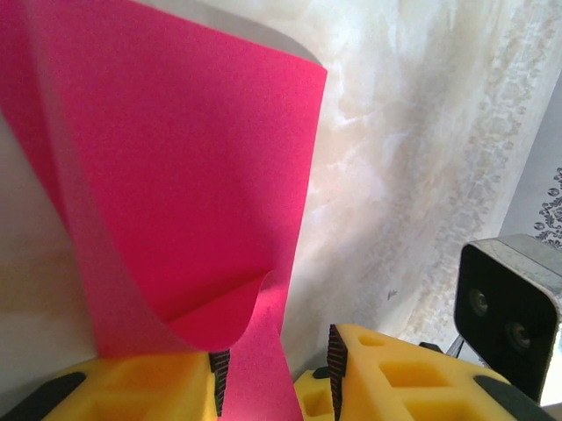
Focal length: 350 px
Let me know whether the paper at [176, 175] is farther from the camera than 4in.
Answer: No
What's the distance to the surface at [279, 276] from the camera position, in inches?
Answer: ~4.2in
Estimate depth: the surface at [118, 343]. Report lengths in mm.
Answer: ~71mm
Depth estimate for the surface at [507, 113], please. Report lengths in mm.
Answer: ~298mm
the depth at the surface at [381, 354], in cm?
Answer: ~7.2cm
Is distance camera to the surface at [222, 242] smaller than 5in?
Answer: Yes
